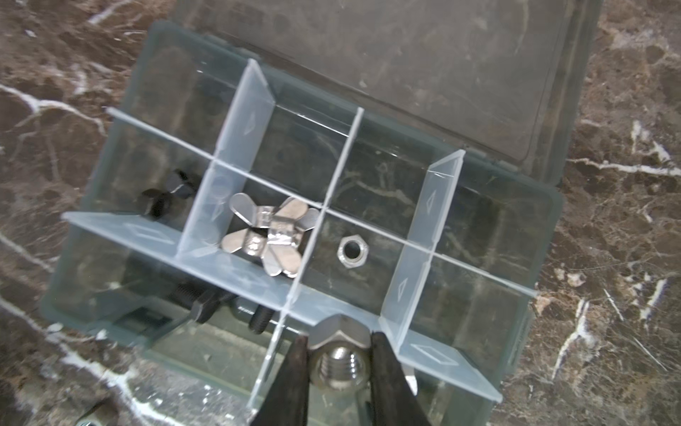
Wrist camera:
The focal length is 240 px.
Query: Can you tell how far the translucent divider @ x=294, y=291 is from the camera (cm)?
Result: 15 cm.
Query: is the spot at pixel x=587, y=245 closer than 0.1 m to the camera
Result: No.
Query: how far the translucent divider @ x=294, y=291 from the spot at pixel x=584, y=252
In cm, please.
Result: 25 cm.
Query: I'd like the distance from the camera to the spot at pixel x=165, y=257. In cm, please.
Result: 14 cm.
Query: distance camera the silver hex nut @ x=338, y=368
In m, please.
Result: 0.09 m.
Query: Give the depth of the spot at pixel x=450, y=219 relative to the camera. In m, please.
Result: 0.21 m.
